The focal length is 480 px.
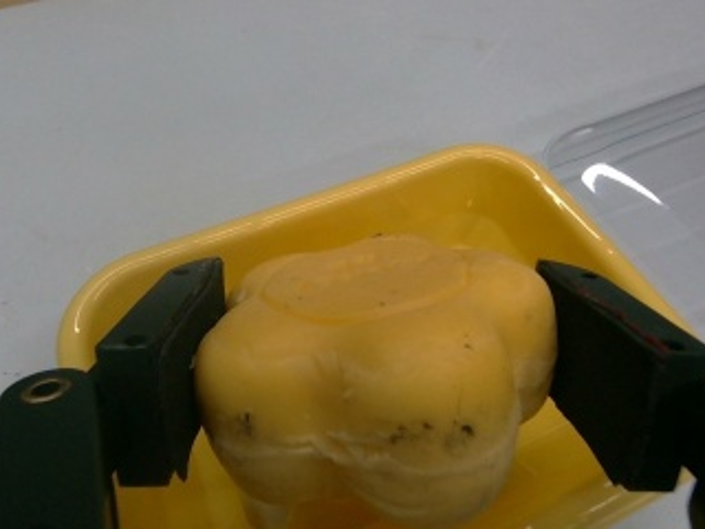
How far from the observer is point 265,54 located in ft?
0.71

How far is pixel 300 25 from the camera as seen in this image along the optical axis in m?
0.23

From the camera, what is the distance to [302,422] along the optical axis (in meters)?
0.07

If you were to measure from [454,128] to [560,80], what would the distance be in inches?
2.30

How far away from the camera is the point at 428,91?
0.20m

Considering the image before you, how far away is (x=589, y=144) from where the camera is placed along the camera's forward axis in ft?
0.62

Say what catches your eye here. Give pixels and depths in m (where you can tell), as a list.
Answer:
- yellow tray (327, 203): 0.123 m
- clear lid (699, 199)

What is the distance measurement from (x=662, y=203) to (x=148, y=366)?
180 millimetres

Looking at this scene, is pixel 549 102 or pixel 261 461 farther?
pixel 549 102

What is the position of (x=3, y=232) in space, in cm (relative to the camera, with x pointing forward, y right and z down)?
(15.9, -12.1, -1.1)

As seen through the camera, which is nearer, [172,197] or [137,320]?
[137,320]

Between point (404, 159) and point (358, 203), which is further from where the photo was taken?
point (404, 159)

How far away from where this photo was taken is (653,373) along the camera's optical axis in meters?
0.07

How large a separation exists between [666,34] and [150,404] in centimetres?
27.3

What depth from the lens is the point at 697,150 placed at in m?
0.19

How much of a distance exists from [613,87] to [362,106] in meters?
0.11

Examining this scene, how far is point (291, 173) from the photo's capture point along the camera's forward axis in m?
0.18

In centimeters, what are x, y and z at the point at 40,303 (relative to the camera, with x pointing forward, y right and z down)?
(14.5, -9.8, 1.2)
